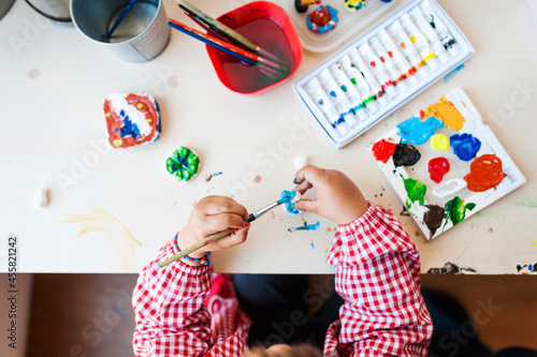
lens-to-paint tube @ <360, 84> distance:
0.69 m
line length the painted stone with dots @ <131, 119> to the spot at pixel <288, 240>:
0.26 m
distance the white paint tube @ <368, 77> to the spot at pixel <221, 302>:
0.40 m
